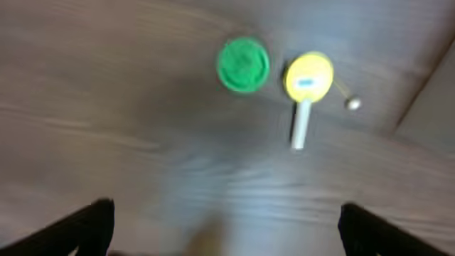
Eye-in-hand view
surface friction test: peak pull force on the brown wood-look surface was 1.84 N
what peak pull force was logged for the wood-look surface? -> 1.84 N
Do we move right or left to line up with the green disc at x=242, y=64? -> Looks like right.
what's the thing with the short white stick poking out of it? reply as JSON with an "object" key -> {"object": "yellow round-headed paddle or lollipop-like item"}
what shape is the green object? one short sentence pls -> The green object is round.
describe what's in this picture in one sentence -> A blurry view of a brown wood-look surface with a round green object and a yellow round-headed item with a white handle, plus dark gripper fingers at the bottom corners.
